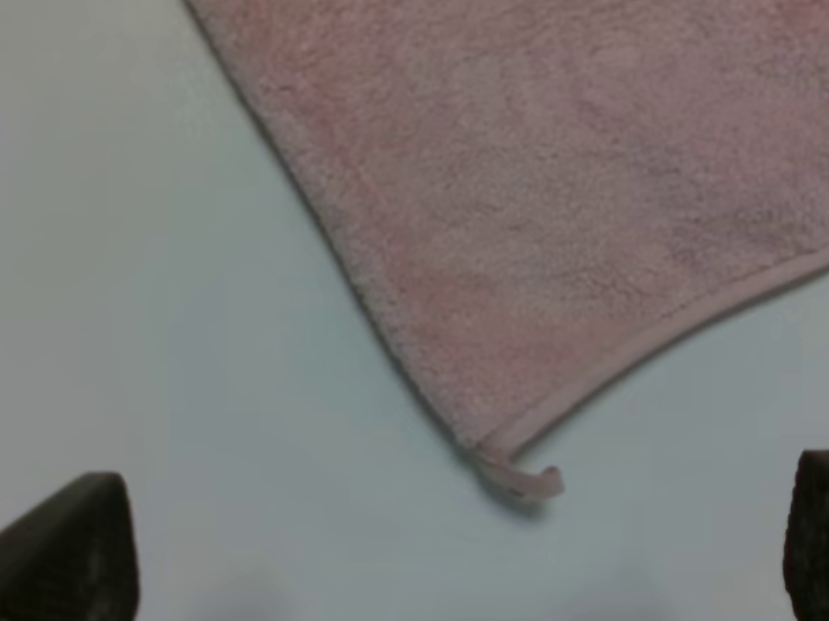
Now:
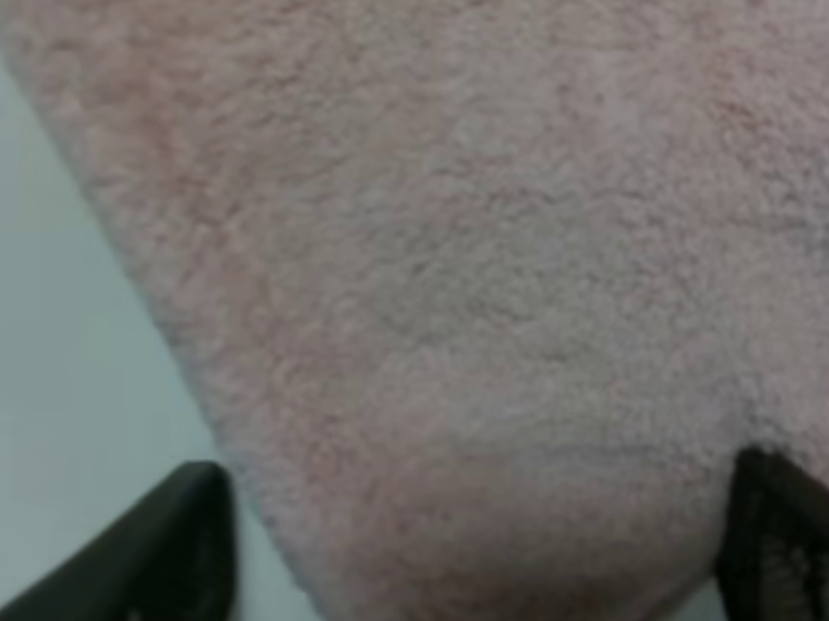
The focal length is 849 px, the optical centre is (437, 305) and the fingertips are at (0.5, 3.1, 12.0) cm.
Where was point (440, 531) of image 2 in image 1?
[465, 321]
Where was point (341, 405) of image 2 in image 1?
[414, 257]
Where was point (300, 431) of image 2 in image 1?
[395, 268]
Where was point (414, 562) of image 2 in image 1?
[450, 335]
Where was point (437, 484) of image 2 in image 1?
[462, 298]
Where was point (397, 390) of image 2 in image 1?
[440, 250]
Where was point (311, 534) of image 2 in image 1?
[402, 318]
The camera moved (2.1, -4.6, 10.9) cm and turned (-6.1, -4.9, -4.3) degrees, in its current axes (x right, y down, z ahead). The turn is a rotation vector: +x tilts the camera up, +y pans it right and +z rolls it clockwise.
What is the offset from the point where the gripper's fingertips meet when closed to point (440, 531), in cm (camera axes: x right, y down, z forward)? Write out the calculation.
Match in image 1: (465, 321)
Lens distortion: small
Corrected for the turn = (465, 321) rotated by (6.1, 4.9, 4.3) degrees = (540, 235)
Parallax in y = 235 - 531 = -296 px
Pixels from centre = 235 - 305 = -70 px
Depth = (focal length * move down - pixels from centre * move ahead) / parallax = (849 * (-4.6) - (-70) * 10.9) / (-296) = (-3905.4 - (-763)) / (-296) = -3142.4 / (-296) = 10.6 cm
Right of the camera = (x - centre x) * depth / focal length = (440 - 437) * 10.6 / 849 = 0.0 cm
Down from the camera = (y - centre y) * depth / focal length = (531 - 305) * 10.6 / 849 = 2.8 cm
From the fingertips = (right, down, depth) - fingertips = (0.0, 2.8, 10.6) - (0.5, 3.1, 12.0) = (-0.5, -0.3, -1.4) cm
If I closed now, would that point be between the fingertips? yes
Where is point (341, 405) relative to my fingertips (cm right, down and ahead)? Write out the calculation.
Match in image 1: (414, 257)
Lens distortion: small
Corrected for the turn = (414, 257) rotated by (6.1, 4.9, 4.3) degrees = (494, 166)
Parallax in y = 166 - 405 = -239 px
Pixels from centre = 166 - 305 = -139 px
Depth = (focal length * move down - pixels from centre * move ahead) / parallax = (849 * (-4.6) - (-139) * 10.9) / (-239) = (-3905.4 - (-1515.1)) / (-239) = -2390.3 / (-239) = 10.0 cm
Right of the camera = (x - centre x) * depth / focal length = (341 - 437) * 10.0 / 849 = -1.1 cm
Down from the camera = (y - centre y) * depth / focal length = (405 - 305) * 10.0 / 849 = 1.2 cm
From the fingertips = (right, down, depth) - fingertips = (-1.1, 1.2, 10.0) - (0.5, 3.1, 12.0) = (-1.6, -1.9, -2.0) cm
If I closed now, would that point be between the fingertips? no
